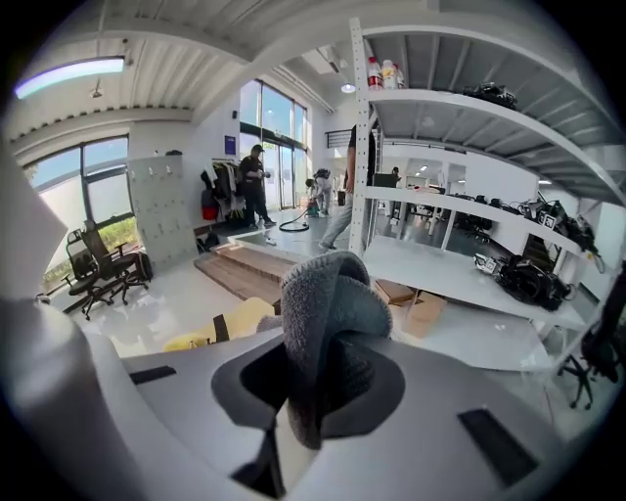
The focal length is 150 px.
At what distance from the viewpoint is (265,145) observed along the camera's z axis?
12.416ft

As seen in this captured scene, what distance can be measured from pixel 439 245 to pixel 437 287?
2.417 m

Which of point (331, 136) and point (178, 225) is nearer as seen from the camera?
point (178, 225)

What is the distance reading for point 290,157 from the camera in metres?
4.848

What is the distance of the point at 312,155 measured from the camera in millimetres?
5359

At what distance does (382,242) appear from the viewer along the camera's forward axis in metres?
1.030

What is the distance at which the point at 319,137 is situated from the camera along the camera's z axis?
5.368 metres

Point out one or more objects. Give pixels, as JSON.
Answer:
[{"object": "cloth", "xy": [333, 303]}]

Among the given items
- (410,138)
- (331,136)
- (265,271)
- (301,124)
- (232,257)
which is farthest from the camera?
(331,136)

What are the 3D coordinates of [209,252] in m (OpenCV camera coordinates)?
(-1.826, -0.027, 2.344)

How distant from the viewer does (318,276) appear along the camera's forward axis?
0.239 ft

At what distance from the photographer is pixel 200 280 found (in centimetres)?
173.0

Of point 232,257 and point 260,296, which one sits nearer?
point 260,296

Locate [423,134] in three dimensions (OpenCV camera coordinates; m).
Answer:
(0.734, -0.792, 0.674)

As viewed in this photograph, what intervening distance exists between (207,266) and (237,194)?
185.6 centimetres

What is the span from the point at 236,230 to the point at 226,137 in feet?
7.304

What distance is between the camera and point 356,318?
8.5 cm

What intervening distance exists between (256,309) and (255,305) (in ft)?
0.063
